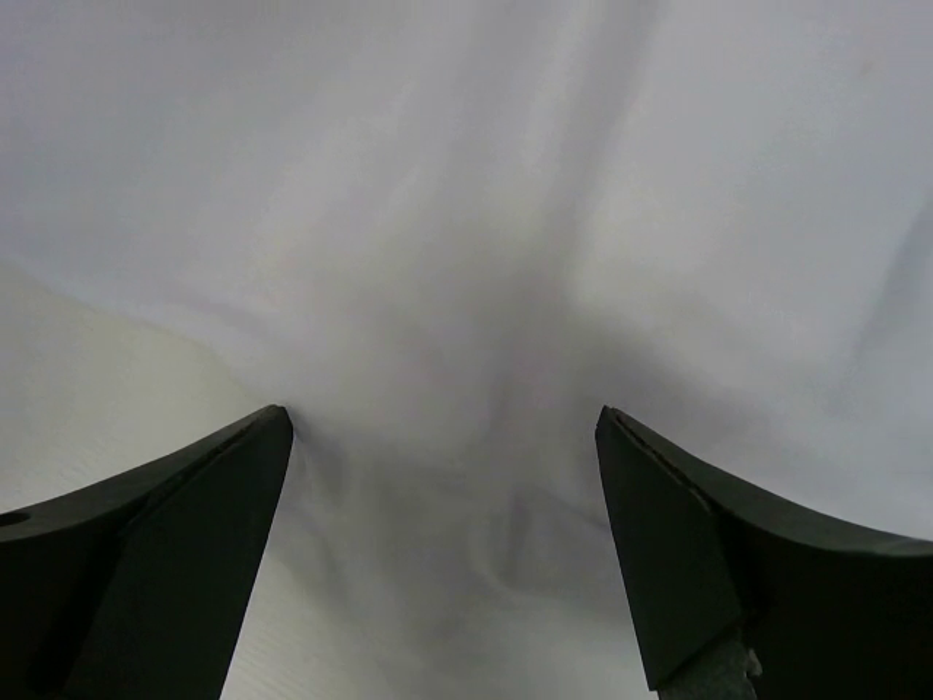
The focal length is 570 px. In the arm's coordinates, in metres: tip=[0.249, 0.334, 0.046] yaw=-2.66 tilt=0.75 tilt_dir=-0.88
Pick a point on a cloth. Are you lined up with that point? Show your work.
Cloth: pixel (455, 226)
Going straight down, the gripper lands at: (466, 396)
Offset right in the picture ≈ -0.004 m
Offset up in the picture ≈ 0.052 m
Picture right, in the arm's axes = (cos(yaw), sin(yaw)) = (cos(-2.66), sin(-2.66)) = (-0.886, -0.463)
Picture up, in the arm's axes = (-sin(yaw), cos(yaw)) = (0.463, -0.886)
Move = offset right · picture right + offset up · picture up = -0.004 · (-0.886, -0.463) + 0.052 · (0.463, -0.886) = (0.028, -0.044) m
Goal = tip + move = (0.249, 0.334) + (0.028, -0.044) = (0.277, 0.290) m
Length of the move = √(0.028² + (-0.044)²) = 0.052 m
Lined up (within 0.02 m)? 0.052 ≥ 0.02, so no
